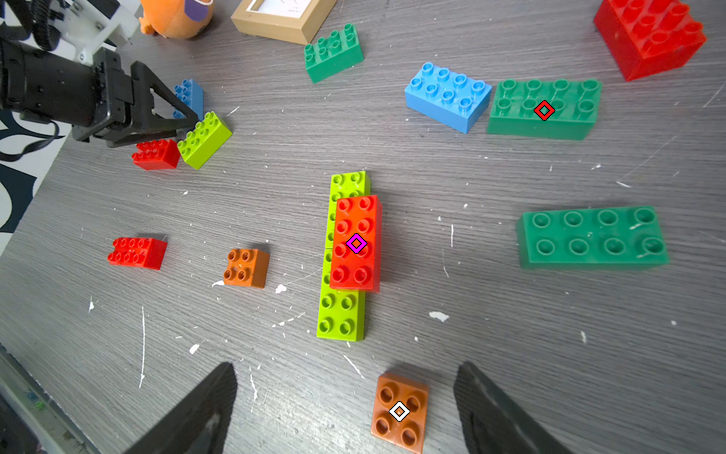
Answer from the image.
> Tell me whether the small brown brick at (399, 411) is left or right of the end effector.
Right.
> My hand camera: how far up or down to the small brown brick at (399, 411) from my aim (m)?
Target offset 0.076 m down.
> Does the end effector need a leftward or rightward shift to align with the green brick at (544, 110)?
That's right.
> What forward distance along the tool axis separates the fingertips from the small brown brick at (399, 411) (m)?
Looks like 0.031 m.
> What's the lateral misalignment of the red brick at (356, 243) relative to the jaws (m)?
It comes to 0.003 m to the right.
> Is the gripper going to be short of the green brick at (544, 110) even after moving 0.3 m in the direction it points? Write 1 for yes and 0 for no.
0
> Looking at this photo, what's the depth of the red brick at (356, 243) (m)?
About 0.181 m.
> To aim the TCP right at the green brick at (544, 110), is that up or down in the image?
Go up.
